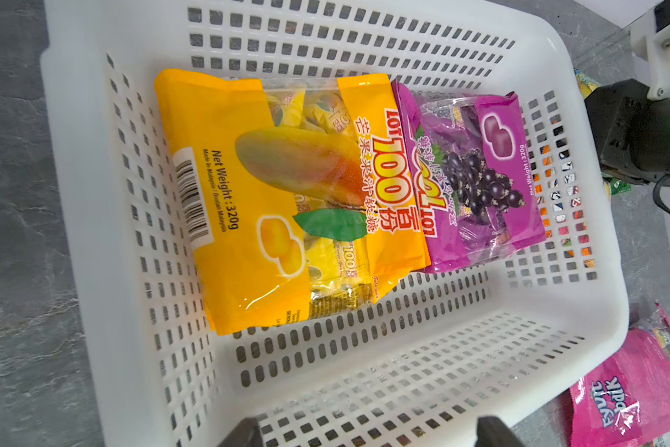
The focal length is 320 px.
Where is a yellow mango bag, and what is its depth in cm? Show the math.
Pixel: (299, 207)
Opposite edges: (182, 206), (407, 158)
Span in the image = sqrt((407 - 182)^2 + (206 - 158)^2) = 230 px
True span: about 14.2 cm
Depth = focal length * true span / span in the image = 320 * 14.2 / 230 = 19.8 cm
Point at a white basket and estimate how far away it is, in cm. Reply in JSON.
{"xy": [369, 388], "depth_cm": 22.8}
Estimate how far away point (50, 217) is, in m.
0.191
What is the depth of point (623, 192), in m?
0.501
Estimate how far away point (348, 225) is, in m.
0.200
